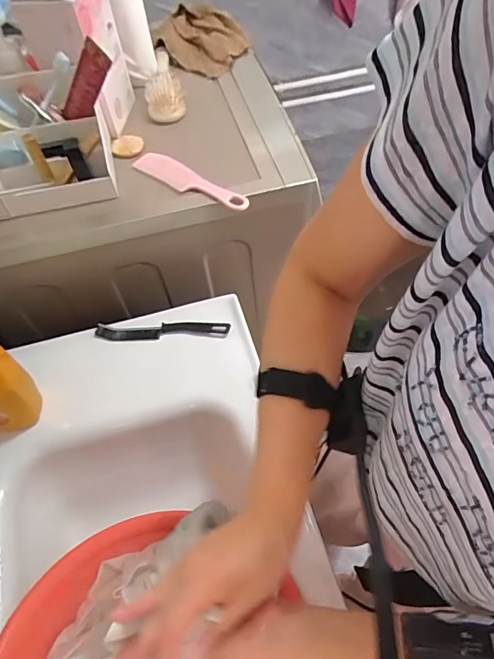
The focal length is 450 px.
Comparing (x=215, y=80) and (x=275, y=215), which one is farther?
(x=215, y=80)

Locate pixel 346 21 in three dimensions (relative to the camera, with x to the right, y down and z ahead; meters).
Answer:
(0.382, -1.084, 1.850)

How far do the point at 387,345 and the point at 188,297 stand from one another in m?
0.583

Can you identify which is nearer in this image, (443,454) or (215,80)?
(443,454)

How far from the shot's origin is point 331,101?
2206 millimetres

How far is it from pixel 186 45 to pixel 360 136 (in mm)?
1619

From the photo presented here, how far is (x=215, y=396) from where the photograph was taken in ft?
2.213

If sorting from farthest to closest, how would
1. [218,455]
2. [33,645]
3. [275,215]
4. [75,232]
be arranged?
[275,215]
[75,232]
[218,455]
[33,645]

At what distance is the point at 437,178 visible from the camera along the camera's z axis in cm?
25.3

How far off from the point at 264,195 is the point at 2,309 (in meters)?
0.452

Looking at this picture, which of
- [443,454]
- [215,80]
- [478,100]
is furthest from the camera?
[215,80]

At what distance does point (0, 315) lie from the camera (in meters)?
0.760

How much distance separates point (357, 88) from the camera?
7.252 ft

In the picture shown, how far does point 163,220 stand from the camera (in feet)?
2.357

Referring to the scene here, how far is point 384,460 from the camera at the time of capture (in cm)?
31.9

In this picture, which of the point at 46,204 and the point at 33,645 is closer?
the point at 33,645

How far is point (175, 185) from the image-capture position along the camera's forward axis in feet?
2.434

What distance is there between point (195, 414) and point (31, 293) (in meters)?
0.328

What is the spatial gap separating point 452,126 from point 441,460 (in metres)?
0.177

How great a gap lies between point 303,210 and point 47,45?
17.80 inches

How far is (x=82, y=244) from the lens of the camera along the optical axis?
71.0 centimetres

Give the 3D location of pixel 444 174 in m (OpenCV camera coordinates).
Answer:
(0.107, -0.077, 0.251)

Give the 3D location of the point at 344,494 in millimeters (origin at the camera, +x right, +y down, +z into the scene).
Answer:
(130, 224, 548)
